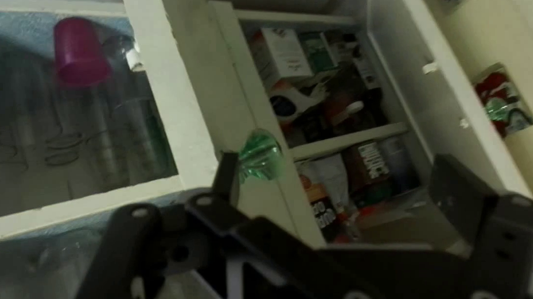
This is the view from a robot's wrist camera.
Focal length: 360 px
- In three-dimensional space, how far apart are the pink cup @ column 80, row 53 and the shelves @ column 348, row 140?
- 526 mm
